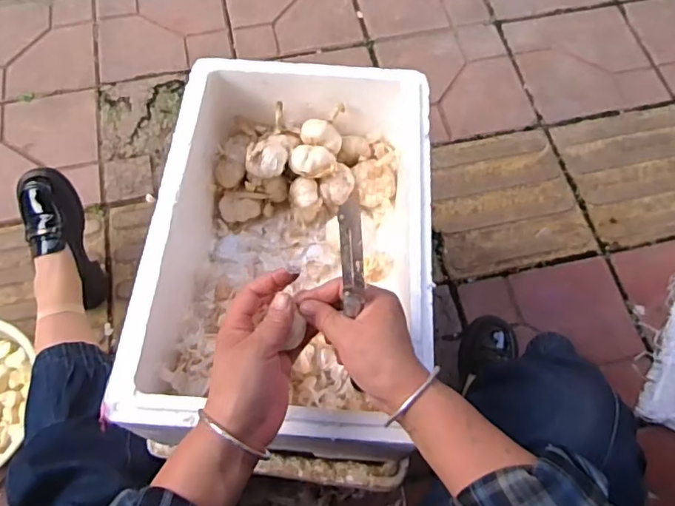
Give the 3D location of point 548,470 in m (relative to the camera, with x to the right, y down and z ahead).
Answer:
(0.143, 0.148, 0.359)

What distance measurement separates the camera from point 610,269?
99.8 cm

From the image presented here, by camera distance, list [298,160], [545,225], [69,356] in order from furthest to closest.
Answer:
1. [545,225]
2. [69,356]
3. [298,160]

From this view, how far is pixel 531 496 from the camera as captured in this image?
0.36 meters

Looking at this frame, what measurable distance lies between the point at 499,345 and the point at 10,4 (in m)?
1.36

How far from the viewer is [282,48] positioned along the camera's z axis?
3.987 ft

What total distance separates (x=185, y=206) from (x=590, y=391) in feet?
1.45

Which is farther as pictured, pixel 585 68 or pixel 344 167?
pixel 585 68

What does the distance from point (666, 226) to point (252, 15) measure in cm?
100.8

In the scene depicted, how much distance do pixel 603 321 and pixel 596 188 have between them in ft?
0.93

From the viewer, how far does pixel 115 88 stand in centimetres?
117.0

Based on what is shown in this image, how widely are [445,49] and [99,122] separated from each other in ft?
2.58

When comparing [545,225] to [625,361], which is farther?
[545,225]

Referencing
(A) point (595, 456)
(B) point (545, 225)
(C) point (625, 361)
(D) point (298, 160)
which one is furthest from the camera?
(B) point (545, 225)

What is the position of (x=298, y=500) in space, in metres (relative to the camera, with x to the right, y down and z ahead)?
(-0.061, 0.389, 0.834)

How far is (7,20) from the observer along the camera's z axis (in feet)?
4.12

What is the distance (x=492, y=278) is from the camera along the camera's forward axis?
0.99 metres

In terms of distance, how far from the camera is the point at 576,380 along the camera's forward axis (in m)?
0.46

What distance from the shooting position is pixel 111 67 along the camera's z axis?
47.07 inches

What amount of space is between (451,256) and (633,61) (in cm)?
66.2

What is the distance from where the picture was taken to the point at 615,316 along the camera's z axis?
955 mm

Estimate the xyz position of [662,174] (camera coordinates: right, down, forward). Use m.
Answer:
(0.658, -0.158, 1.077)

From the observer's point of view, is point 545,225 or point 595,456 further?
point 545,225
